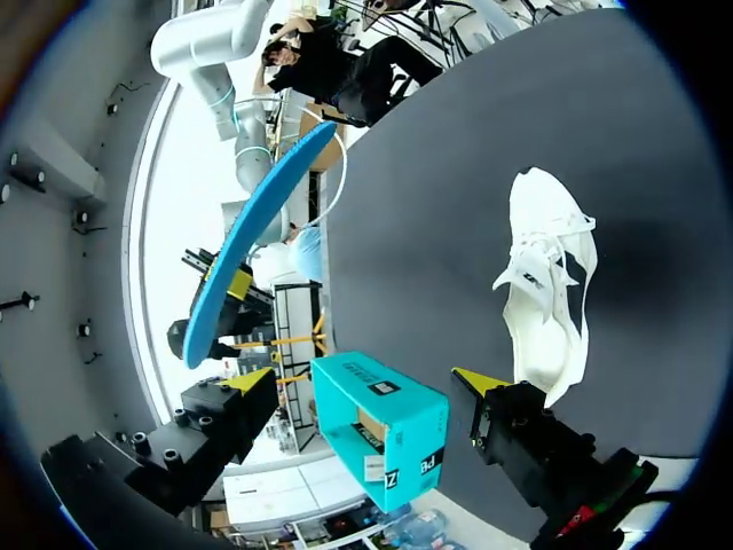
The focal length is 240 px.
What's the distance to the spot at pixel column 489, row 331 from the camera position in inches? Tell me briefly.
Its depth is about 13.7 inches.

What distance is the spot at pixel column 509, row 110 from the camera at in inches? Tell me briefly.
Depth: 10.3 inches.

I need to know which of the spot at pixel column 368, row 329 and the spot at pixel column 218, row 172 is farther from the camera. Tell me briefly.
The spot at pixel column 218, row 172 is the farther one.

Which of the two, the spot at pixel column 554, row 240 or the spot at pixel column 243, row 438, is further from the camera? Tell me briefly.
The spot at pixel column 554, row 240 lies farther out.

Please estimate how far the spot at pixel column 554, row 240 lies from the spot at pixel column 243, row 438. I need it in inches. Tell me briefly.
11.2 inches

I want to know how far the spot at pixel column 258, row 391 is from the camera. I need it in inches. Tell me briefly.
3.2 inches from the camera.

